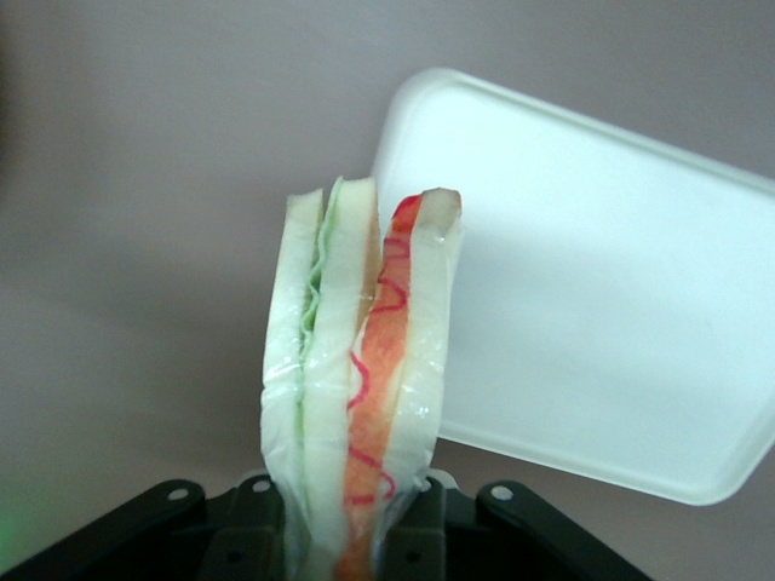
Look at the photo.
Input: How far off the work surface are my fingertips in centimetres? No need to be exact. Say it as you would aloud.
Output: Twenty centimetres
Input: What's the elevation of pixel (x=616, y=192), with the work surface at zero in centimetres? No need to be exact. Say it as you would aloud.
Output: Zero centimetres
